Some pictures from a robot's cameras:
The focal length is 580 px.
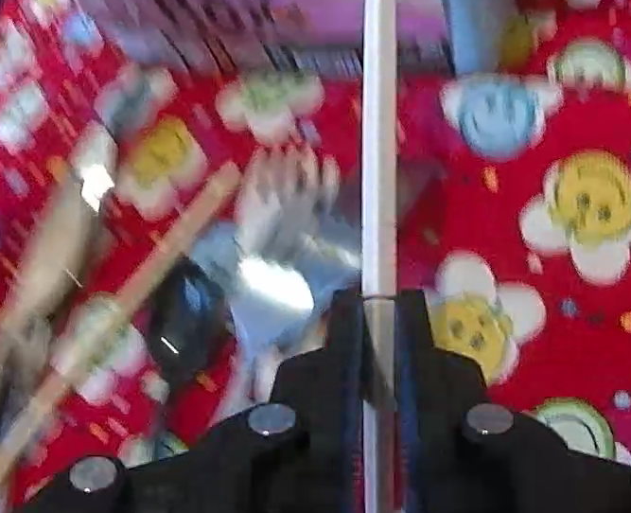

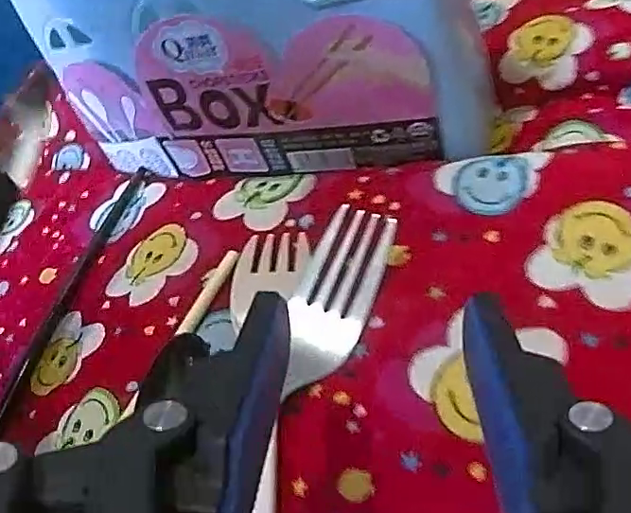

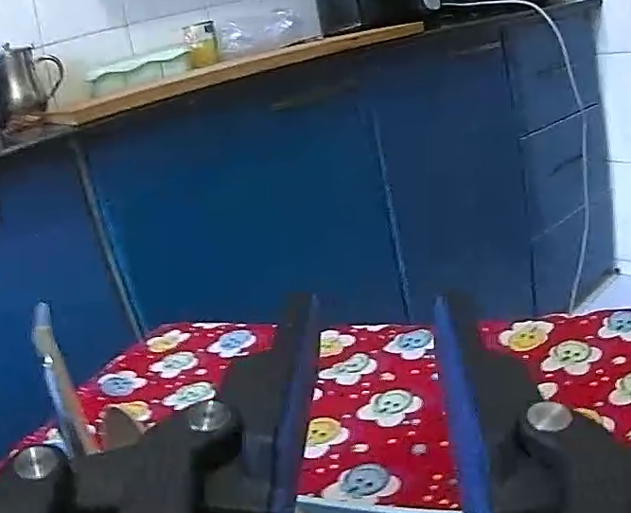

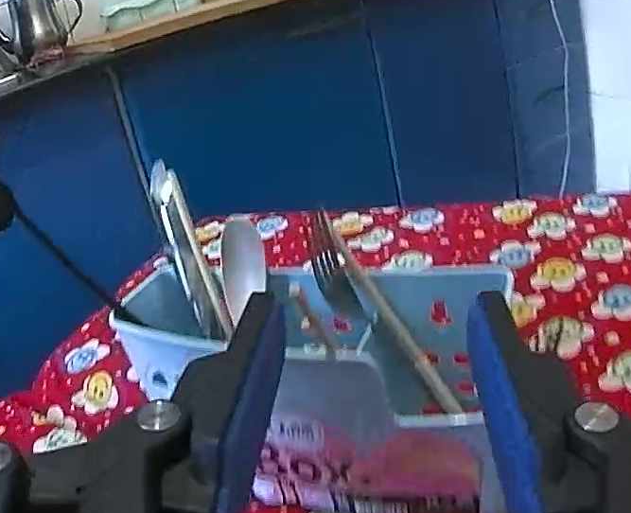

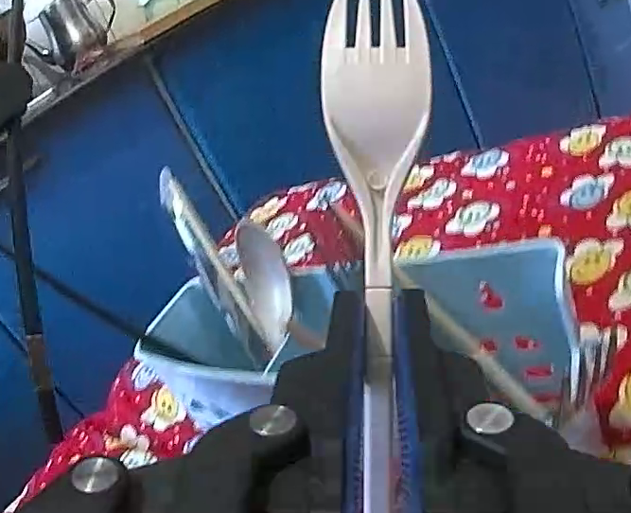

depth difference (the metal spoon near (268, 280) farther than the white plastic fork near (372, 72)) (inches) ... 4.9
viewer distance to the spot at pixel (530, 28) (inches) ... 41.5
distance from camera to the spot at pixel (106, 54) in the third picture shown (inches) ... 44.8
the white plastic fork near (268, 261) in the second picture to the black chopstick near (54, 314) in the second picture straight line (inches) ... 4.0
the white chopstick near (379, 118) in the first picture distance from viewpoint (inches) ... 4.5
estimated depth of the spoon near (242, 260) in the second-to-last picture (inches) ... 11.5
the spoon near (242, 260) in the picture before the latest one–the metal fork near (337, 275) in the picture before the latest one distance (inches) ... 2.1
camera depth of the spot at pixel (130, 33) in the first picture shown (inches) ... 9.8
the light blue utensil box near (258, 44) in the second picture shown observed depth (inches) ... 7.3
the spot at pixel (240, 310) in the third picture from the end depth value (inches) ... 34.3
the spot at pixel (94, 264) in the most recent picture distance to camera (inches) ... 30.7
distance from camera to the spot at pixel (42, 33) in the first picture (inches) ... 12.3
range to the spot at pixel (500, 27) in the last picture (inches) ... 40.0
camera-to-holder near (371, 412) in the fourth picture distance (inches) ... 9.2
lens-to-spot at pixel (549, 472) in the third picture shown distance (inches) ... 2.9
